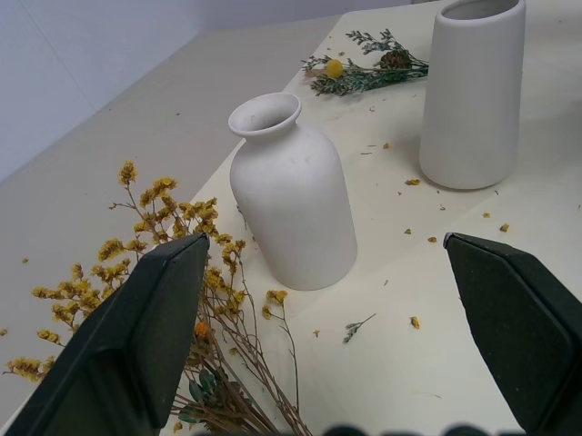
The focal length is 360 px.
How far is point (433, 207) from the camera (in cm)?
30.3
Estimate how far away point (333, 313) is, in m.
0.260
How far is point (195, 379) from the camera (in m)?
0.244
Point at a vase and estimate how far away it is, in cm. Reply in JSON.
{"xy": [287, 182], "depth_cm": 21.7}
